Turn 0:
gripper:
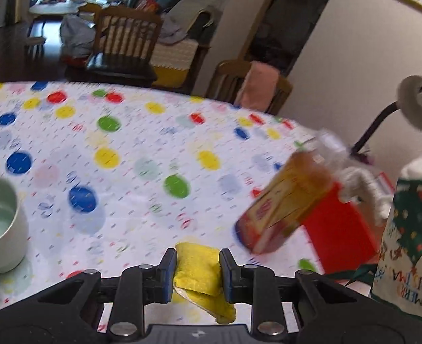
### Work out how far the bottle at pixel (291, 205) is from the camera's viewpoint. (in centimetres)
~28.3 centimeters

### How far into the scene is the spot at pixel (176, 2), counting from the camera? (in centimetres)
~226.0 centimeters

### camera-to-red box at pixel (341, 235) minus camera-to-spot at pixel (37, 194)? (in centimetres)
~7.3 centimeters

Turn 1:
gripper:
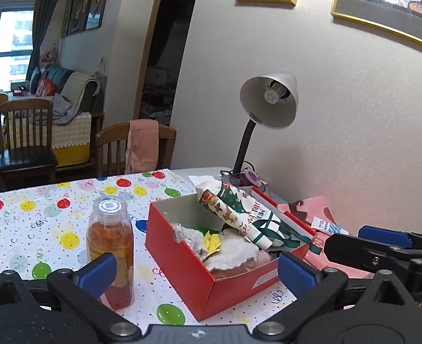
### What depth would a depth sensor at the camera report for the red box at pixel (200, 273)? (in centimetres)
~33.7 centimeters

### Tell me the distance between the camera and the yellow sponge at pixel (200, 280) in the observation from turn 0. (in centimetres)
~12.5 centimeters

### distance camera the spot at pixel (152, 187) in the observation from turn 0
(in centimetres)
~35.8 centimeters

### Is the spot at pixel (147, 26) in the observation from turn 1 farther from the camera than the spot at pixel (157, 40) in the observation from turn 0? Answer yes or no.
yes

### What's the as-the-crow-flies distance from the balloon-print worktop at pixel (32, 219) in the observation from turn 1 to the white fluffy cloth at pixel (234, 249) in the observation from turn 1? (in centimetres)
~44.6 centimeters

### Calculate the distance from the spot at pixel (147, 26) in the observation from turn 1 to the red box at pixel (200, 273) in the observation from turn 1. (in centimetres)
~219.7 centimeters

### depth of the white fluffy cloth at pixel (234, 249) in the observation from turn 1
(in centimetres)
~40.6 centimeters

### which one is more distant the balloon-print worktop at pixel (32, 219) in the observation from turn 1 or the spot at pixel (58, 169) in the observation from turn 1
the spot at pixel (58, 169) in the observation from turn 1

